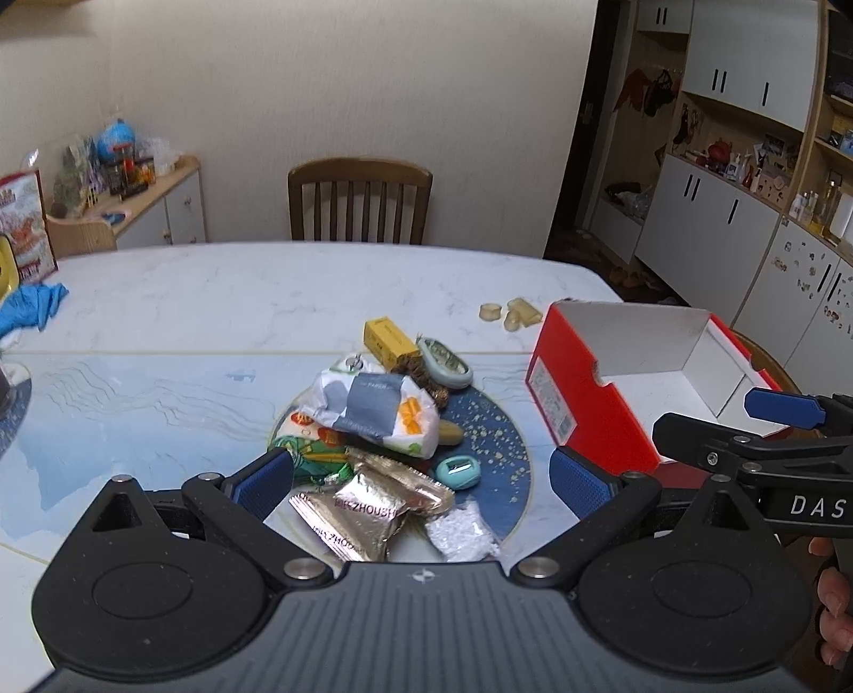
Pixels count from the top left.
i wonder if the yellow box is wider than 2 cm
yes
